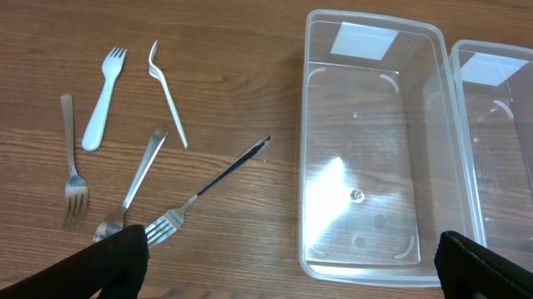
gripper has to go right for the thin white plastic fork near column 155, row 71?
no
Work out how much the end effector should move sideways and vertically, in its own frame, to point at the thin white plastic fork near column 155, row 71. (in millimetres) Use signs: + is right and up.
[-197, -32]
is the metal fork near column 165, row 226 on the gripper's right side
no
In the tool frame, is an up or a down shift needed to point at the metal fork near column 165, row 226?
down
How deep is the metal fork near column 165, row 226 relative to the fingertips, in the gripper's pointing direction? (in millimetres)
195
